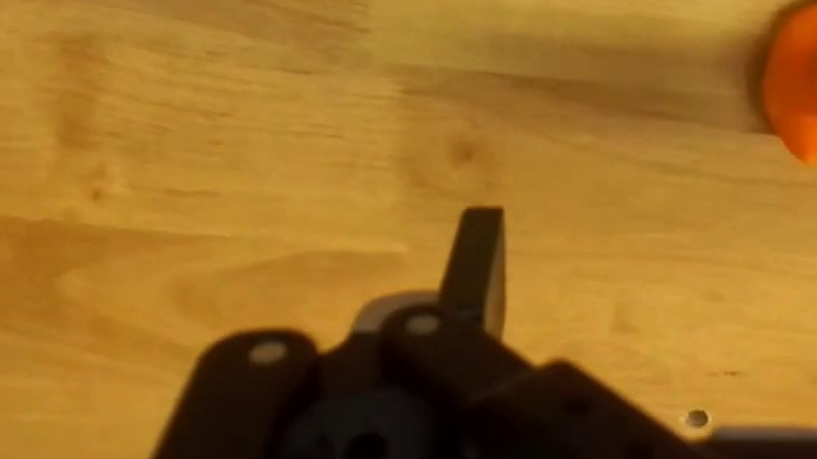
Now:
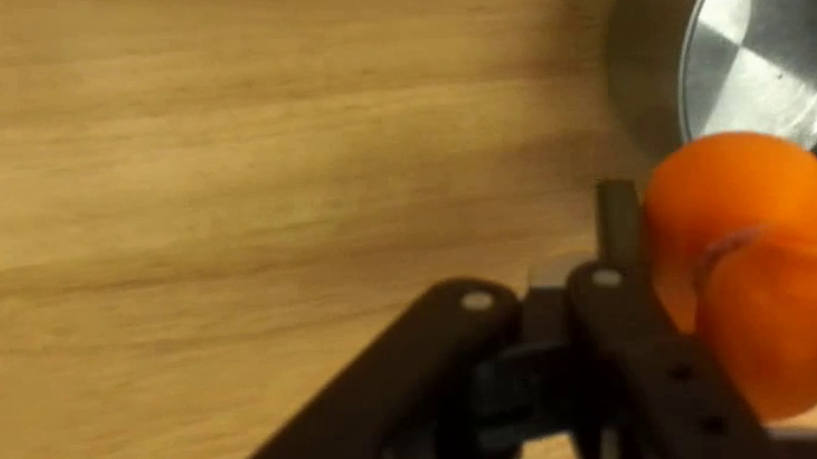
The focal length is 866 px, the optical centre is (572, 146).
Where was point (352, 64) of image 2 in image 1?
out of view
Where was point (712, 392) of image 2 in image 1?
on the gripper
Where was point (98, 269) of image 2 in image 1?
[640, 98]
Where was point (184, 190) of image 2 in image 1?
[722, 54]
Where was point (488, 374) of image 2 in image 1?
on the gripper
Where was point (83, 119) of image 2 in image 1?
out of view
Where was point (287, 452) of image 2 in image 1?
on the gripper
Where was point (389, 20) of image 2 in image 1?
out of view
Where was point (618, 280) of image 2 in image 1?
on the gripper
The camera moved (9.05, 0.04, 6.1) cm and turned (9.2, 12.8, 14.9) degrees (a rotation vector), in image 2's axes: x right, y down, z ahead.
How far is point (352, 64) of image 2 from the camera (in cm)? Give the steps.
Same point in image 1: out of view, so can't triangulate
Depth by eye ~ 24.8 cm
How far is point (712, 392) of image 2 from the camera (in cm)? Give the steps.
Same point in image 1: it moves with the camera, so can't triangulate
Depth by eye ~ 9.4 cm
